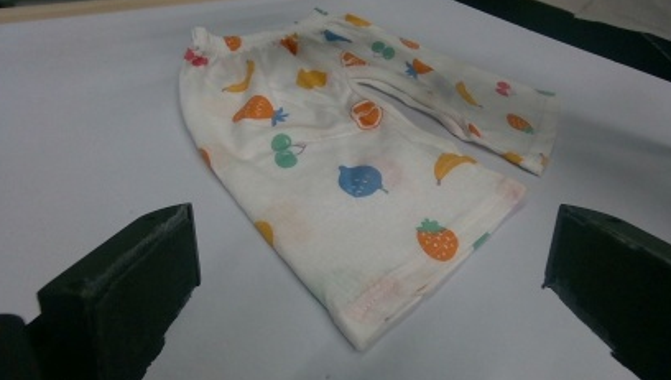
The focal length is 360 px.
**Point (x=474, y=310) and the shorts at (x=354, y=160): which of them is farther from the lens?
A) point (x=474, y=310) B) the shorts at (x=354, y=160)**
B

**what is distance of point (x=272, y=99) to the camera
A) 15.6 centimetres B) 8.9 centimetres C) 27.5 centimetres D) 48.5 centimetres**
C

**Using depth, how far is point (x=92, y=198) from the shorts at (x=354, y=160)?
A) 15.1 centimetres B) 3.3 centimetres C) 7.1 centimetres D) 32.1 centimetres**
A

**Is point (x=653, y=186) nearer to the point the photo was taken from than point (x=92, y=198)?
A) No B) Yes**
A

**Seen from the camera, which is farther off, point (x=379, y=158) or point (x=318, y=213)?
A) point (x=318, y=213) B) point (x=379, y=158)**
B

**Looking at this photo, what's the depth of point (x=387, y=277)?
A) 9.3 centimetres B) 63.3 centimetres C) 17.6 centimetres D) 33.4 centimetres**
C

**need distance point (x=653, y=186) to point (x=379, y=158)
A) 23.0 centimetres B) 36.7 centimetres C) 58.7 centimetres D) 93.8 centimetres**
A

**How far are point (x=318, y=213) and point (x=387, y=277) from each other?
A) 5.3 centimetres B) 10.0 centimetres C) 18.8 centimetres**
A

